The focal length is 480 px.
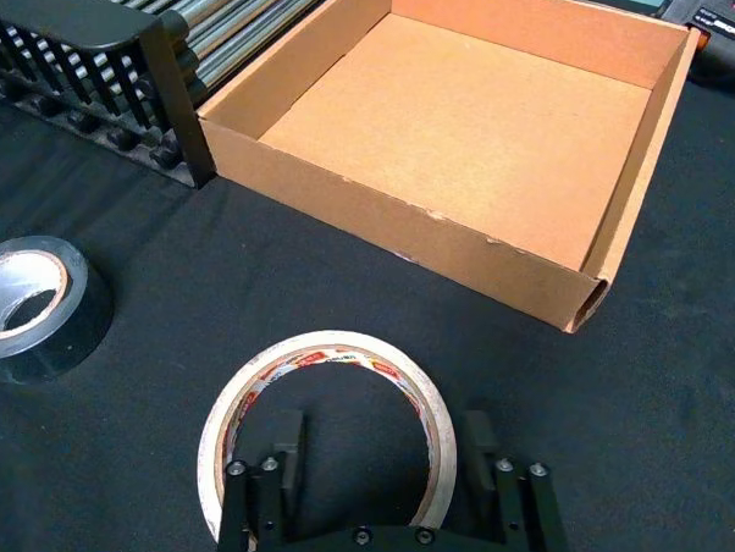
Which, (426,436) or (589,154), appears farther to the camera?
(589,154)

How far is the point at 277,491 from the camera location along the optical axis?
144 mm

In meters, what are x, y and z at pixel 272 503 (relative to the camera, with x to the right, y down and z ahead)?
(-0.028, 0.068, 0.141)

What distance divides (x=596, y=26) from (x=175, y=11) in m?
0.241

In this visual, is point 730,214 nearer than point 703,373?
No

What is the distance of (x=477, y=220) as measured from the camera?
0.242 metres

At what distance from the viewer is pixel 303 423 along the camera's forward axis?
17.3 centimetres

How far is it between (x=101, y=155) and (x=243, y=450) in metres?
0.195

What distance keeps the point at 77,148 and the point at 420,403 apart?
245 mm

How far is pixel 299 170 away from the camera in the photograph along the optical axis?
8.69 inches

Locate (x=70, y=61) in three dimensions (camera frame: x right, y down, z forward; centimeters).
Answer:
(-16.7, -12.1, 27.0)

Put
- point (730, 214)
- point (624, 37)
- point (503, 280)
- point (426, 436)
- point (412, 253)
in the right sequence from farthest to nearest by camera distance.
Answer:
point (624, 37)
point (730, 214)
point (412, 253)
point (503, 280)
point (426, 436)

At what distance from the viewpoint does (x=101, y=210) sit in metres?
0.250

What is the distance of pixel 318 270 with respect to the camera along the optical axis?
22.6 centimetres

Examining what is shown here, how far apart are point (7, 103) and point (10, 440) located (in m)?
0.225

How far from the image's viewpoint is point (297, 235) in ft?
0.783

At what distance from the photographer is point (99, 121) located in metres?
0.280

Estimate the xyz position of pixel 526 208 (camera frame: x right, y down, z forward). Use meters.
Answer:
(0.081, -0.035, 0.246)

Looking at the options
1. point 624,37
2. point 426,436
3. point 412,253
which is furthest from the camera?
point 624,37

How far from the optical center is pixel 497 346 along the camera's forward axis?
0.203 m

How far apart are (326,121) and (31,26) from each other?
0.477ft

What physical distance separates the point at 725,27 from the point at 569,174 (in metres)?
0.136

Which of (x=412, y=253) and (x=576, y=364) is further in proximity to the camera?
(x=412, y=253)
